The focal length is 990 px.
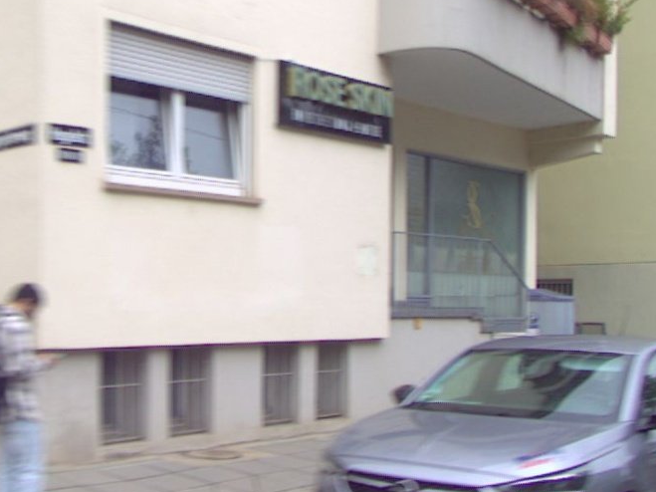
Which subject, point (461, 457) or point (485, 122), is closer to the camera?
point (461, 457)

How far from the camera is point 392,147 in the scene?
12435 mm

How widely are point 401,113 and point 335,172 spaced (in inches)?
141

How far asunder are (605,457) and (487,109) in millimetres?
11202

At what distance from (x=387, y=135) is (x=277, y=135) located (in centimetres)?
187

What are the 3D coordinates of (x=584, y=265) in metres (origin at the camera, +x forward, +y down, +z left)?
(21.79, 0.43, -5.08)

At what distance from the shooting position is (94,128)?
8.76 m

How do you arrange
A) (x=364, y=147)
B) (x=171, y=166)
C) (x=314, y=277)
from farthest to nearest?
(x=364, y=147), (x=314, y=277), (x=171, y=166)

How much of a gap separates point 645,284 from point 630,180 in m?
1.99

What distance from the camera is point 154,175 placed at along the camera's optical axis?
31.3 ft

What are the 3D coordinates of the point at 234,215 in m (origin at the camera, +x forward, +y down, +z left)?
(10.19, -0.30, 0.96)

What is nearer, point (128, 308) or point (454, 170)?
point (128, 308)

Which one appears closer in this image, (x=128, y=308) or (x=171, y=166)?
(x=128, y=308)

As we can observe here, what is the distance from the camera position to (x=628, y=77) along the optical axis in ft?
70.6

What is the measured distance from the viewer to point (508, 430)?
5.76m

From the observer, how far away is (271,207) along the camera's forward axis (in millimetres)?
10676

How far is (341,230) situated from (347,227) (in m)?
0.11

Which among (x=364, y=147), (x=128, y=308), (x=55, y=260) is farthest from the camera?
(x=364, y=147)

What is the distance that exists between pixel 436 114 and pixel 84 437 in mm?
8697

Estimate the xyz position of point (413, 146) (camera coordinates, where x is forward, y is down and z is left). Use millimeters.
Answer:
(15181, -1378, -1172)

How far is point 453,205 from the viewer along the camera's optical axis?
52.6ft

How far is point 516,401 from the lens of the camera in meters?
7.50

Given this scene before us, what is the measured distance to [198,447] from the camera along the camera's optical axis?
9813 millimetres
